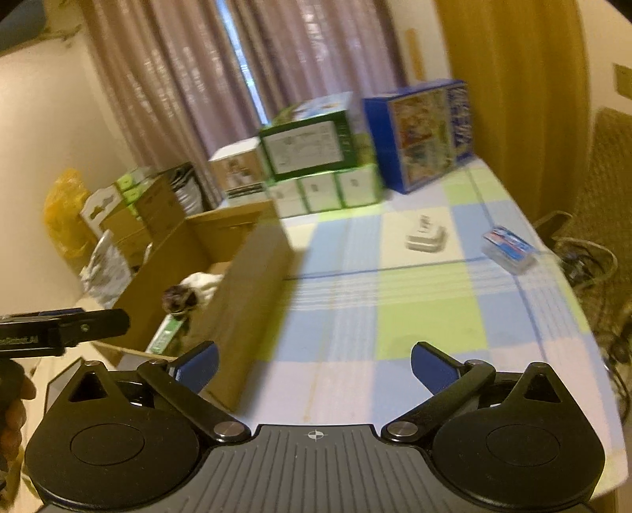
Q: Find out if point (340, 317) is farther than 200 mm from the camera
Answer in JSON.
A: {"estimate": true}
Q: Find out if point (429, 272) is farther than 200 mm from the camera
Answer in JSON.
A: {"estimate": true}
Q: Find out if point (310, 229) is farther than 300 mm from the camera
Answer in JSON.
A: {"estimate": true}
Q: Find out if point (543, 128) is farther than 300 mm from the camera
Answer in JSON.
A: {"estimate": true}
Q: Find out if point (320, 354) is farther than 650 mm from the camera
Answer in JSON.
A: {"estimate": false}
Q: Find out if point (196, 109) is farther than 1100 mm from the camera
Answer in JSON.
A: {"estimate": true}
